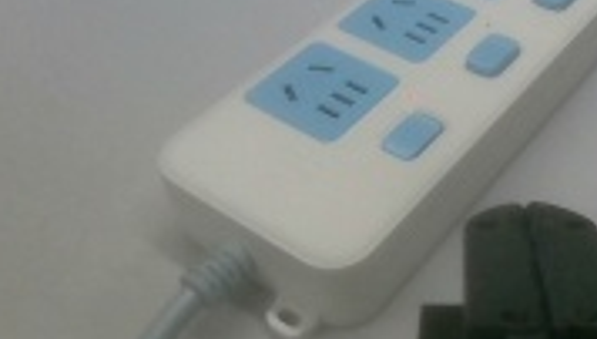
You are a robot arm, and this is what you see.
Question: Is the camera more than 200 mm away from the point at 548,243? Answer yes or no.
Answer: no

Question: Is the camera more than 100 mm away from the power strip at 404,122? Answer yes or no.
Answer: yes

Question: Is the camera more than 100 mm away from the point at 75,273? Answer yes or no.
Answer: yes

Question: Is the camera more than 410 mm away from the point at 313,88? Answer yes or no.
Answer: no

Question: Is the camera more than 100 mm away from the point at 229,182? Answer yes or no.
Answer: yes

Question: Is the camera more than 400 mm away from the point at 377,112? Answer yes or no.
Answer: no

